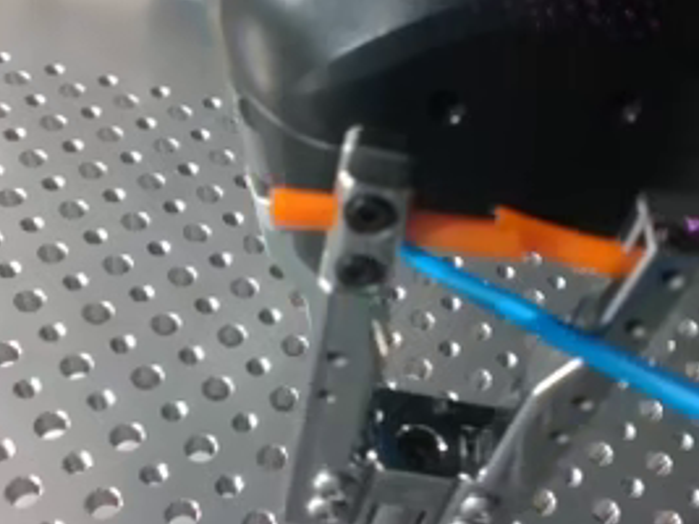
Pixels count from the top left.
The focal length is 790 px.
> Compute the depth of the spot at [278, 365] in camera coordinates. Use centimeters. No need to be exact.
25
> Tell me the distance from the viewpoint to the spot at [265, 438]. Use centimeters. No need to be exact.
23
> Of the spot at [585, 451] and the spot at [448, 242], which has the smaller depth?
spot at [448, 242]
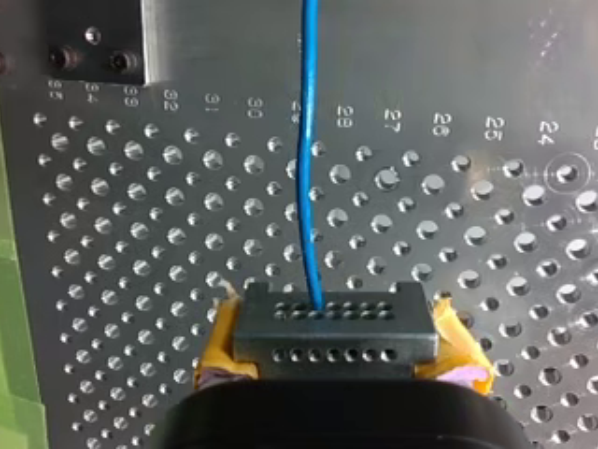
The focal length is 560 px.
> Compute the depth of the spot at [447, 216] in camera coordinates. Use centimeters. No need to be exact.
24
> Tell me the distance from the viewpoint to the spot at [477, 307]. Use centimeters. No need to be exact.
24
